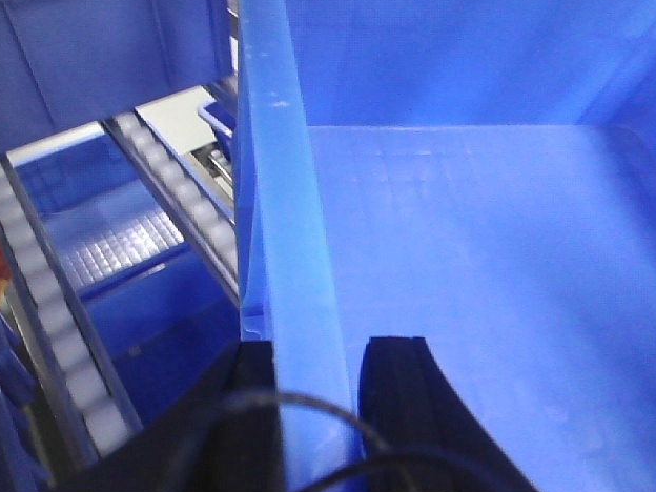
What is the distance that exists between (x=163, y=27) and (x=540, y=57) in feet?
1.276

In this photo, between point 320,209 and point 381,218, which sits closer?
point 320,209

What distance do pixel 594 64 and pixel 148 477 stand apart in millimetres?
379

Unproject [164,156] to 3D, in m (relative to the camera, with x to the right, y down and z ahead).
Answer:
(-0.190, -0.105, 0.599)

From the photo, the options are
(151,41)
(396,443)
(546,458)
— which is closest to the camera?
(396,443)

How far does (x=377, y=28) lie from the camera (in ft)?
0.981

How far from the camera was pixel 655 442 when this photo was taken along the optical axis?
28.8 cm

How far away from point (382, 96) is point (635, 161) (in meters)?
0.195

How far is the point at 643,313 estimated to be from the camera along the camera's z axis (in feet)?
1.078

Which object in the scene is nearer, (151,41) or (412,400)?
(412,400)

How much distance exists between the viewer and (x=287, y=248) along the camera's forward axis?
13.6 cm

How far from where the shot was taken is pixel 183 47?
0.573 metres

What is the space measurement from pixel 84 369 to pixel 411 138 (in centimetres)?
31.1

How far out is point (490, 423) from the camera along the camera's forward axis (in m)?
0.283

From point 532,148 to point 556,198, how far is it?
44mm

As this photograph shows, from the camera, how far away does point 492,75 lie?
344 millimetres

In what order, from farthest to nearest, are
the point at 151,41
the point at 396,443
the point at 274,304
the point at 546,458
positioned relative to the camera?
the point at 151,41, the point at 546,458, the point at 274,304, the point at 396,443

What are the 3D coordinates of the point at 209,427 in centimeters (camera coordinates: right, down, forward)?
(-1.9, 2.9, 8.4)

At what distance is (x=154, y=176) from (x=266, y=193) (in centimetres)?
47.3

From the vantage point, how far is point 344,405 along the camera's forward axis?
0.106 metres

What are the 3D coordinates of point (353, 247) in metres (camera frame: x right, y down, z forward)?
(0.016, 0.001, 0.322)

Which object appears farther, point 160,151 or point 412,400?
point 160,151

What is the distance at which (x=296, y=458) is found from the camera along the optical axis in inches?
3.59
